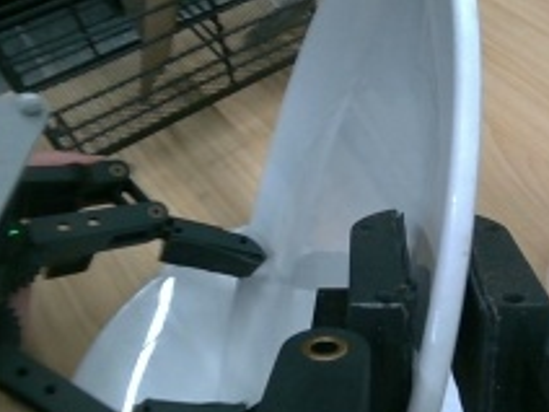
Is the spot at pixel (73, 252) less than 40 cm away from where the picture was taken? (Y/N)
Y
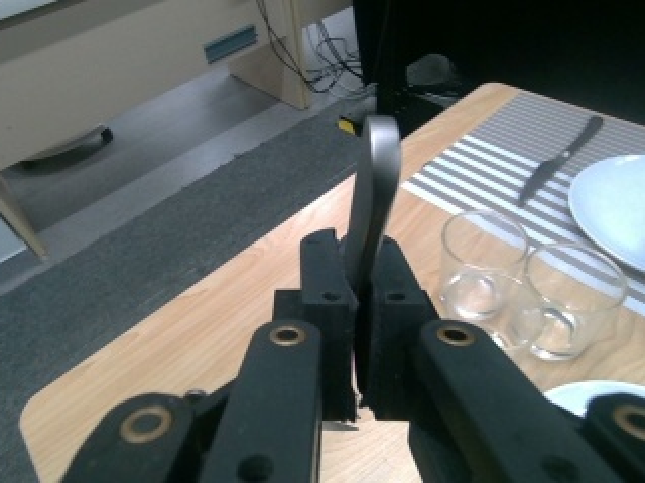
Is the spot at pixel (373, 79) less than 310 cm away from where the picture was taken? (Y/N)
Y
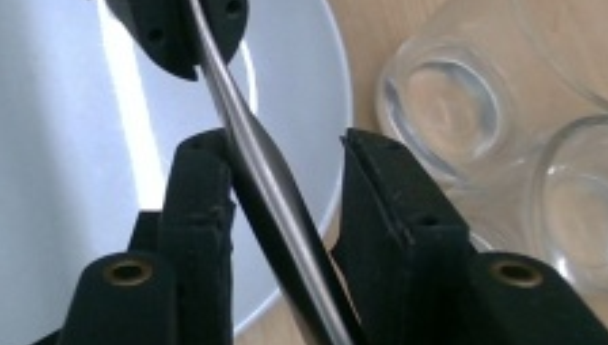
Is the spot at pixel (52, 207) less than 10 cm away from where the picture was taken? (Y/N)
N
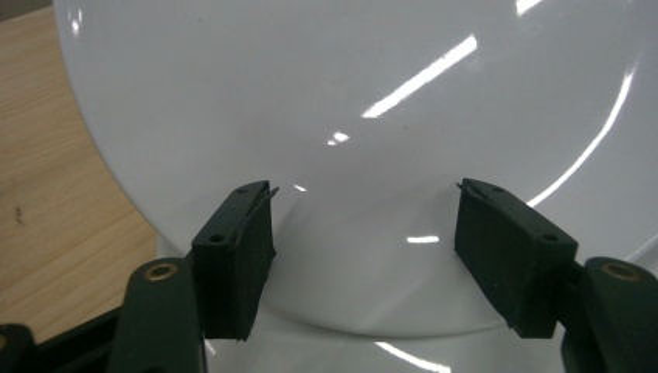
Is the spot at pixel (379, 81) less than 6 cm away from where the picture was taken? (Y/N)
N
